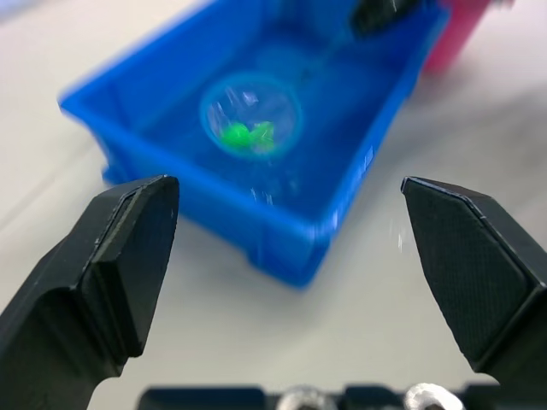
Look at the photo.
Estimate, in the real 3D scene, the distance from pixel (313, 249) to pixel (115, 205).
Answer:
roughly 13.7 cm
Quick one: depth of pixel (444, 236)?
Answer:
roughly 7.8 cm
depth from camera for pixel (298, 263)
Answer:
roughly 21.0 cm
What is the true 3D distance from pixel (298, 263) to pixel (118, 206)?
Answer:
roughly 15.4 cm
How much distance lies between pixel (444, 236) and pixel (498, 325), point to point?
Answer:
roughly 2.2 cm
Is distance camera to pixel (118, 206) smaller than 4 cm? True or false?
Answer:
false
